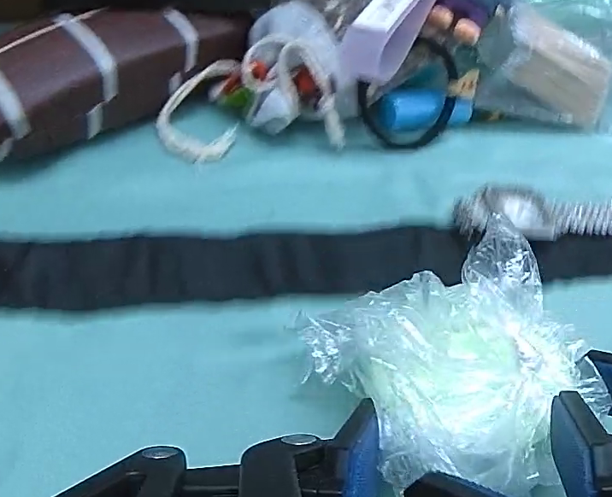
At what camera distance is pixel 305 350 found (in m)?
0.19

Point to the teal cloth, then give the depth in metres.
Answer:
(99, 365), 0.175 metres

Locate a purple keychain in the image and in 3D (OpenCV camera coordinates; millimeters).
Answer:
(441, 23), at (54, -96, 255)

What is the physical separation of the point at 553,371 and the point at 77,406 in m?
0.13

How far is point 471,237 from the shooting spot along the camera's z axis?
0.23 metres

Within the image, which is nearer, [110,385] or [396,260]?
[110,385]

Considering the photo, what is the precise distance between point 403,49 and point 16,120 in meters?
0.15

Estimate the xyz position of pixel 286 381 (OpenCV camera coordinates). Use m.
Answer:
(-0.006, 0.038, 0.181)

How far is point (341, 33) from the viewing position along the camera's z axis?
0.795 ft

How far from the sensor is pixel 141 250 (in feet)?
0.68

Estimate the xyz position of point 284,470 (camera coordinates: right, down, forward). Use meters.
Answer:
(-0.004, 0.033, 0.093)

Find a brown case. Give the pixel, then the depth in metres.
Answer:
(82, 74), 0.220 metres

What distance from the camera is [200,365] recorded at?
18.1 cm

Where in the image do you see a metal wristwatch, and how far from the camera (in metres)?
[544, 215], 0.243 metres

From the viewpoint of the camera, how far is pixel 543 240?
238 mm

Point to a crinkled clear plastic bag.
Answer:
(458, 390)

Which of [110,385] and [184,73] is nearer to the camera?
[110,385]

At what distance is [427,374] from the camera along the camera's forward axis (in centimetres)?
15.3

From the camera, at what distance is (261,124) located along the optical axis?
0.833 feet

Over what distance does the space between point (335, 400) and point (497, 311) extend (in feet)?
0.17

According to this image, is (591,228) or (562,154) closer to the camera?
(591,228)
